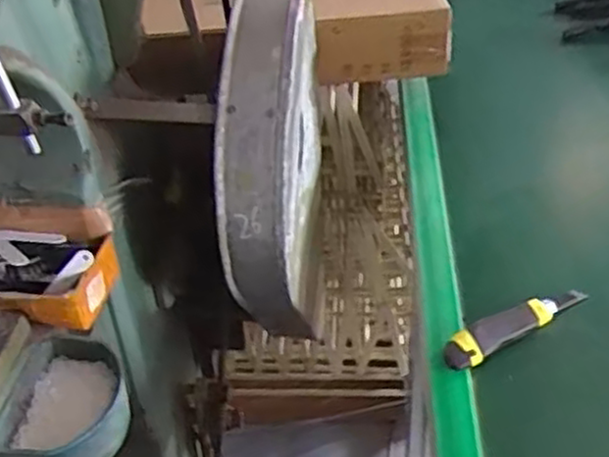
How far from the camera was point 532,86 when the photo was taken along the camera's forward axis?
130.6cm

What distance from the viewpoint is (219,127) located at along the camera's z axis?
767 mm

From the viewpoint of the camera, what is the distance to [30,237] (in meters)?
0.80

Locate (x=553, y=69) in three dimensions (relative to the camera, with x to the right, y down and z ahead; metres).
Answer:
(0.423, -0.271, 1.301)

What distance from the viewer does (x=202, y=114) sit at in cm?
76.6

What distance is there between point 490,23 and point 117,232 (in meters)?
0.81

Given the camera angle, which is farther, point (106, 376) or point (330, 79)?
point (330, 79)

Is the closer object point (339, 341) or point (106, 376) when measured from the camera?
point (106, 376)

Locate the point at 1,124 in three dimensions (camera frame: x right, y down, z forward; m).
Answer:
(-0.229, -0.079, 0.571)

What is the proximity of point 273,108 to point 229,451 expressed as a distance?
106.1 cm

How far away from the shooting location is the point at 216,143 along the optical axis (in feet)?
2.53

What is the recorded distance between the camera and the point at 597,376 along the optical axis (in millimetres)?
782

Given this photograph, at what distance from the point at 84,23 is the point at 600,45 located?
2.988 ft

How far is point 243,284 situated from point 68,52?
1.024 ft

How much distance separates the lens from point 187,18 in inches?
40.95

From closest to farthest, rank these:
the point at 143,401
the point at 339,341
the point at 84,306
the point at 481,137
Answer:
the point at 84,306 → the point at 143,401 → the point at 481,137 → the point at 339,341

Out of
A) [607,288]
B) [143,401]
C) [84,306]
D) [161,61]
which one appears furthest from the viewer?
[161,61]

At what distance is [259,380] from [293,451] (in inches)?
7.31

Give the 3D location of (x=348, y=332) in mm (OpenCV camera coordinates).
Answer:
(93, 221, 1614)

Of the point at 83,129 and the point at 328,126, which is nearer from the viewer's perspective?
the point at 83,129

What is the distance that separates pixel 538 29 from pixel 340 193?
0.45m

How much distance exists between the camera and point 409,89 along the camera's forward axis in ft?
3.74

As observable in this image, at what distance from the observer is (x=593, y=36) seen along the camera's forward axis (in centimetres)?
131.3
